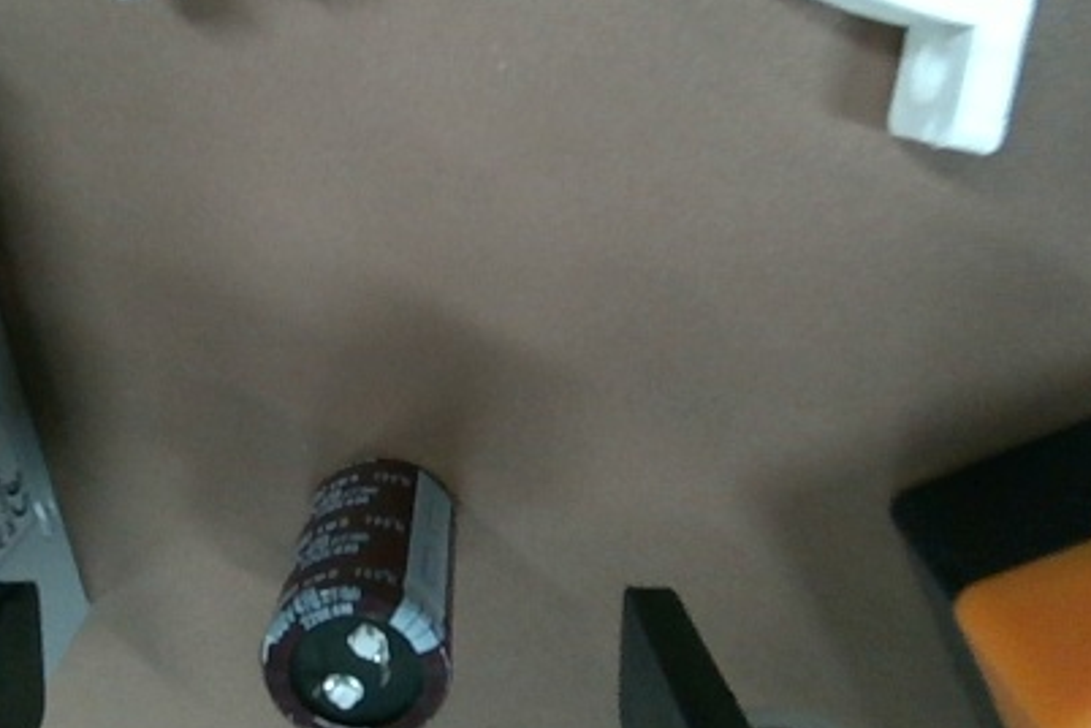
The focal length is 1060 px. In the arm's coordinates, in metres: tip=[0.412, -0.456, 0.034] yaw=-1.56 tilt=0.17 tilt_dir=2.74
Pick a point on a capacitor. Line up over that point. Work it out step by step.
Capacitor: pixel (359, 593)
Going straight down, the gripper lands at: (330, 651)
Offset right in the image ≈ 0.005 m
Offset up in the image ≈ 0.011 m
Image right, in the arm's axes = (cos(yaw), sin(yaw)) = (cos(-1.56), sin(-1.56)) = (0.011, -1.000)
Image up, in the arm's axes = (-sin(yaw), cos(yaw)) = (1.000, 0.011)
Move = offset right × image right + offset up × image up = 0.005 × (0.011, -1.000) + 0.011 × (1.000, 0.011) = (0.011, -0.005) m
Target = tip + move = (0.412, -0.456) + (0.011, -0.005) = (0.423, -0.461) m
Distance to move = √(0.011² + (-0.005)²) = 0.012 m
Lined up to begin with (within 0.02 m)? 0.012 < 0.02, so yes
